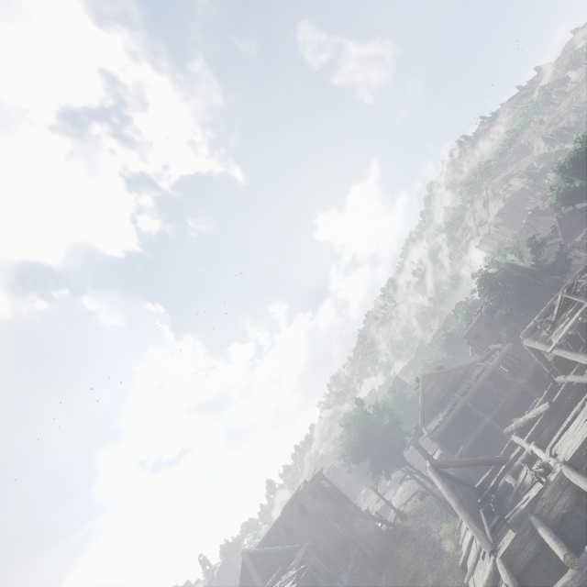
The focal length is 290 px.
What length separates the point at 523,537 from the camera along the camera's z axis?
1138cm

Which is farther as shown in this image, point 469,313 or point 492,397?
point 469,313

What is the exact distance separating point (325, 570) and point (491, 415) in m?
18.7

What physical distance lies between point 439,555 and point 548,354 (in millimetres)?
25957

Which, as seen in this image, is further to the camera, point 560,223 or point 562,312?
point 560,223

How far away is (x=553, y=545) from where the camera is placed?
9.82m

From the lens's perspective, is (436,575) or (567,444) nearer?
(567,444)

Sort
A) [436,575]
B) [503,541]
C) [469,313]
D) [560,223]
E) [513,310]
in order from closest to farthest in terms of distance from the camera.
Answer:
[503,541] < [436,575] < [513,310] < [560,223] < [469,313]

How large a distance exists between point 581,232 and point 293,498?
164 feet

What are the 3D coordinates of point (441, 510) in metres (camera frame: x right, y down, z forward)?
(14.22, 20.82, 28.17)

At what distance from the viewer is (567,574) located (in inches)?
366

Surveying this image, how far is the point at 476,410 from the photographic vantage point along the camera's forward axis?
26531 millimetres

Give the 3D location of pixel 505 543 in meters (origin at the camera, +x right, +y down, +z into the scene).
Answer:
(8.49, 9.99, 11.73)

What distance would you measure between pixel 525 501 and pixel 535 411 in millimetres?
7319

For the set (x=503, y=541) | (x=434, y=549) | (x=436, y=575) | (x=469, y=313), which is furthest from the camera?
(x=469, y=313)

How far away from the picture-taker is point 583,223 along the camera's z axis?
135 ft

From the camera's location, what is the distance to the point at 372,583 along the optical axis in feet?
71.0

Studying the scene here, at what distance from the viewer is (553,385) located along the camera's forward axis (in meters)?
18.9

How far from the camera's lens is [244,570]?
24531 millimetres

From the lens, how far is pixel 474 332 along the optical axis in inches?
1475

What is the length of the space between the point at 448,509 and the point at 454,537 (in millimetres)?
3481

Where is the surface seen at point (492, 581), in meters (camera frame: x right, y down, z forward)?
(7.93, 11.43, 11.67)

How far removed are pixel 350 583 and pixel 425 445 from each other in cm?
5550
